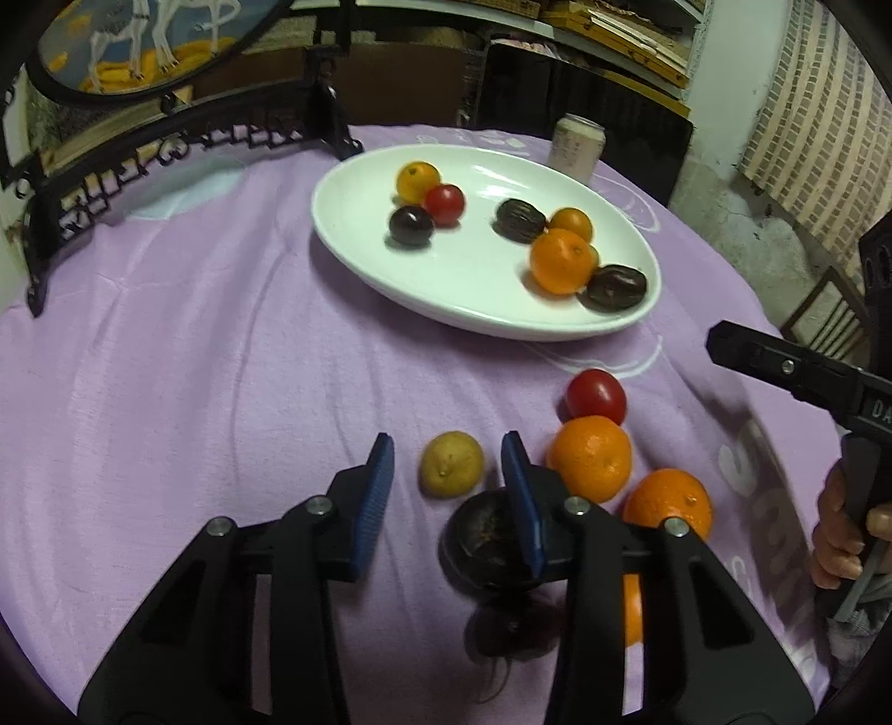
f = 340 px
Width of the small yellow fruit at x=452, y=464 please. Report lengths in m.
Around 0.024 m.

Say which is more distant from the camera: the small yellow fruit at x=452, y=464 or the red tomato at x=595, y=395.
The red tomato.

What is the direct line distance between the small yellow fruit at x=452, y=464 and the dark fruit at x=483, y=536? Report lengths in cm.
Around 2.9 cm.

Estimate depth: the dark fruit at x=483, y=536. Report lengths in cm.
Around 9.8 cm.

